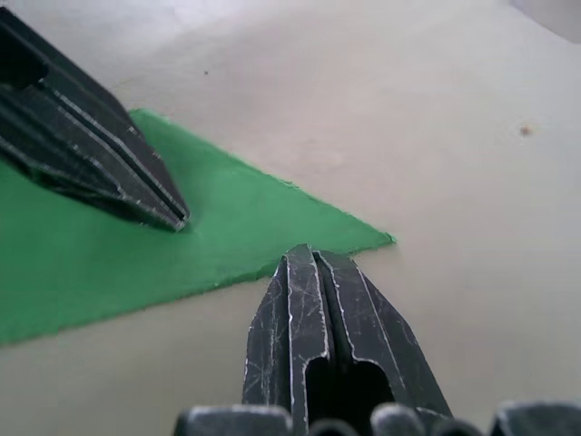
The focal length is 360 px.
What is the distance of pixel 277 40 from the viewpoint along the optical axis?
15.1cm

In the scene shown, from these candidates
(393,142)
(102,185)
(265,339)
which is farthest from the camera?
(393,142)

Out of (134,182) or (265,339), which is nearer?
(265,339)

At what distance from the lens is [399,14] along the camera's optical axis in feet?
0.528

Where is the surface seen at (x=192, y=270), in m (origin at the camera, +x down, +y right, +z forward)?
(0.015, -0.028, 0.101)

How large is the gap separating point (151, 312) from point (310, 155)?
6.9 cm

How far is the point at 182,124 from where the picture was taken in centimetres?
12.7

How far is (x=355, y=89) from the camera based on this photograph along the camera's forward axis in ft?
0.449

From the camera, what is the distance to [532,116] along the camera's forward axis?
133mm

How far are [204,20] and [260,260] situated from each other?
0.382 feet

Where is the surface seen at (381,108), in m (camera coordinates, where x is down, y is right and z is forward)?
(-0.040, 0.034, 0.133)

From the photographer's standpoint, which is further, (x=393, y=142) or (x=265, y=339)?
(x=393, y=142)

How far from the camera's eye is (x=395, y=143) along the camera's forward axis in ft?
0.410

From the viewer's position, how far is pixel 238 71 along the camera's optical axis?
0.463 feet

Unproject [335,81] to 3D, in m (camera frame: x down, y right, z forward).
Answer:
(-0.053, 0.018, 0.139)

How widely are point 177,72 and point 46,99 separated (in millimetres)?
58

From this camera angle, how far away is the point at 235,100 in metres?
0.133

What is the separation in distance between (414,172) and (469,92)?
0.048 m

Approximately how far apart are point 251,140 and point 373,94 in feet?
0.168

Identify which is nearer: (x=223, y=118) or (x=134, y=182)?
(x=134, y=182)

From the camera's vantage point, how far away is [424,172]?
11.9cm

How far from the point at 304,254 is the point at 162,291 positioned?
0.041 m

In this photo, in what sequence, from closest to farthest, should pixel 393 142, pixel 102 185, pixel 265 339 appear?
pixel 265 339 → pixel 102 185 → pixel 393 142
